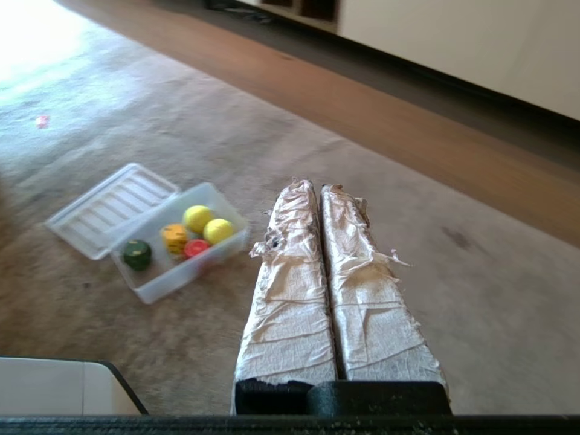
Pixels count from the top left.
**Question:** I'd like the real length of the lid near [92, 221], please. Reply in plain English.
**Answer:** It comes to about 0.274 metres.

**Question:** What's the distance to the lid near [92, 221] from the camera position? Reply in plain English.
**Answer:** It's 0.939 metres away.

